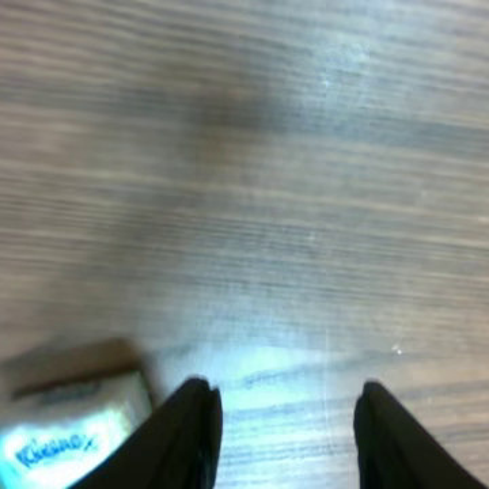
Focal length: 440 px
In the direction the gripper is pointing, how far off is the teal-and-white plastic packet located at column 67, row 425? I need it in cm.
3.8 cm.
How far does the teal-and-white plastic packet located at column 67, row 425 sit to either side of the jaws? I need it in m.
Maybe 0.075 m left.
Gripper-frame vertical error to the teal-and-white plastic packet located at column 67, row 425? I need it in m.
Move 0.051 m down.
